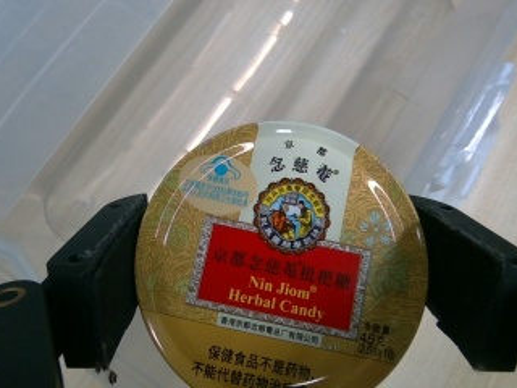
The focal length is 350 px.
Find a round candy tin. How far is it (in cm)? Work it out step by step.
Position in the image: (283, 254)
Opposite edges: (138, 254), (425, 254)
Size in pixels = 425 - 138 = 287 px
Real size ~ 6.3 cm
Distance from the camera = focal length * real size / size in pixels = 350 * 6.3 / 287 = 7.7 cm
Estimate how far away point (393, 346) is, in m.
0.075
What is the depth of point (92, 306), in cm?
6.6
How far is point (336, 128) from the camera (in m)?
0.247
